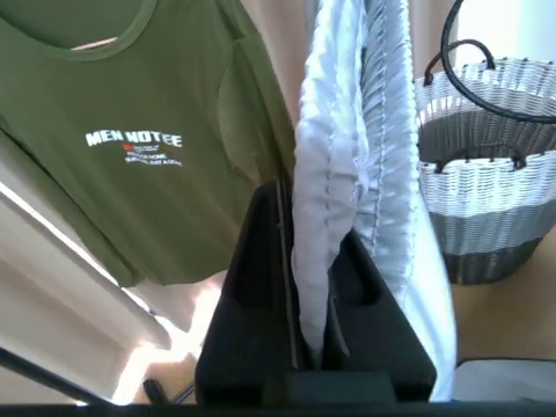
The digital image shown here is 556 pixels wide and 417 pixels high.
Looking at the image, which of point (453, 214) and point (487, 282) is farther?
point (487, 282)

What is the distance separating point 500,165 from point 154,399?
3.359 feet

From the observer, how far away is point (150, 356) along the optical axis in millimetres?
1122

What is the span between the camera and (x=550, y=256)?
3.371ft

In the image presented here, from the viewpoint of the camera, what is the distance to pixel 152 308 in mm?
1007

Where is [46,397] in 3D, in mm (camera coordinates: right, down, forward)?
(-610, 499, 966)

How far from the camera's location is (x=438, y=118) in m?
0.994

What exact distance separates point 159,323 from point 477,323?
0.845 m

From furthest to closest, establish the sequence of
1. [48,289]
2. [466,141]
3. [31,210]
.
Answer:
1. [466,141]
2. [48,289]
3. [31,210]

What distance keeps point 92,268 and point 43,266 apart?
96 mm

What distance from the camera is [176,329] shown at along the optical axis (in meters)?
1.107

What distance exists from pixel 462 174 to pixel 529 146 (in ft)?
1.298

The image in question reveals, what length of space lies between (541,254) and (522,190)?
0.407 m

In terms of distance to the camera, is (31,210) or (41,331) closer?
(31,210)

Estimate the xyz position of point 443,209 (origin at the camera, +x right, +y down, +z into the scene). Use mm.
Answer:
(336, 0, 793)

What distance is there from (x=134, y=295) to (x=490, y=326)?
2.935ft

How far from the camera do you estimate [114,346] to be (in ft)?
3.481

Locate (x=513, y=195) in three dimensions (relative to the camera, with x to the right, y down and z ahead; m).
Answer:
(0.460, -0.027, 0.760)

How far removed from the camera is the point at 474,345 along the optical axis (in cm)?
94.7

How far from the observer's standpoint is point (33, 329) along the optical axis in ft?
2.750

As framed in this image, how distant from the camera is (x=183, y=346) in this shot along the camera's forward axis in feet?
3.706

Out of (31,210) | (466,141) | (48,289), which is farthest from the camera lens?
(466,141)

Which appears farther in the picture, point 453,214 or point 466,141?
point 466,141
